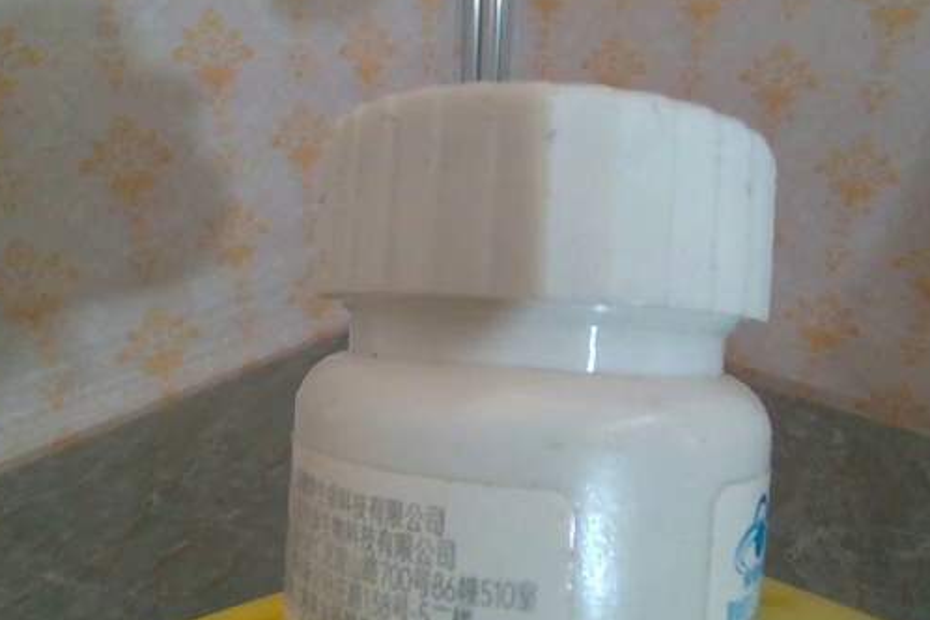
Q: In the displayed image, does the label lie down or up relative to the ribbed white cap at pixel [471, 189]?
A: Down
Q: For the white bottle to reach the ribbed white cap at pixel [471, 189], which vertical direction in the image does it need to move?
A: Up
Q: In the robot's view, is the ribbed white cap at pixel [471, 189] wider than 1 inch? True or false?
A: False
